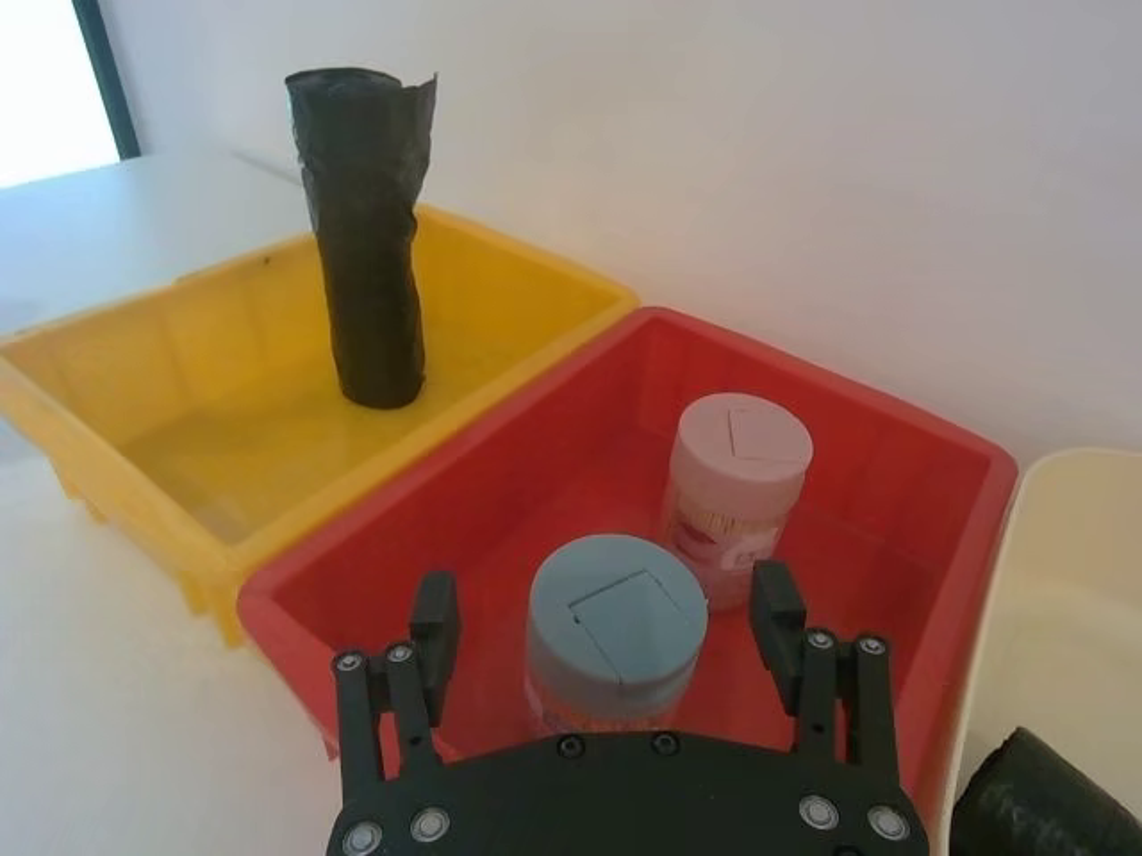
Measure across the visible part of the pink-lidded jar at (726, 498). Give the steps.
True span ~ 4.6 cm
Opposite edges: (670, 479), (788, 520)
Span in the image = sqrt((788 - 670)**2 + (520 - 479)**2) = 125 px
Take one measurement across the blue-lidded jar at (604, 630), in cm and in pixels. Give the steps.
True span ~ 4.8 cm
Opposite edges: (527, 630), (705, 630)
Span in the image = 705 - 527 = 178 px
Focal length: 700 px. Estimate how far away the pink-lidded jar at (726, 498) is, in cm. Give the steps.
Distance from the camera = focal length * true span / span in the image = 700 * 4.6 / 125 = 25.8 cm
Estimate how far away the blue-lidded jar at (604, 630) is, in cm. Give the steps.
Distance from the camera = focal length * true span / span in the image = 700 * 4.8 / 178 = 18.9 cm
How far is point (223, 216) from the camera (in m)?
0.54
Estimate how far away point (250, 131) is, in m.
0.58
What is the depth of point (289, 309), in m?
0.38
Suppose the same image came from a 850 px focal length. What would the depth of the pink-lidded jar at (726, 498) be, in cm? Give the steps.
Distance from the camera = focal length * true span / span in the image = 850 * 4.6 / 125 = 31.3 cm
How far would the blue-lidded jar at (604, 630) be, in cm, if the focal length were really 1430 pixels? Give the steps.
Distance from the camera = focal length * true span / span in the image = 1430 * 4.8 / 178 = 38.6 cm
